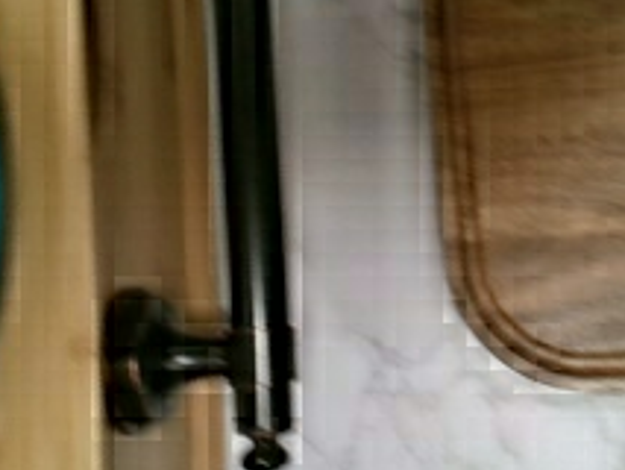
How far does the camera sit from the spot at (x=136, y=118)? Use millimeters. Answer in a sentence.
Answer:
The spot at (x=136, y=118) is at a depth of 344 mm.
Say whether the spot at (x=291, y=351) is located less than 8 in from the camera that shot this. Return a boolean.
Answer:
False
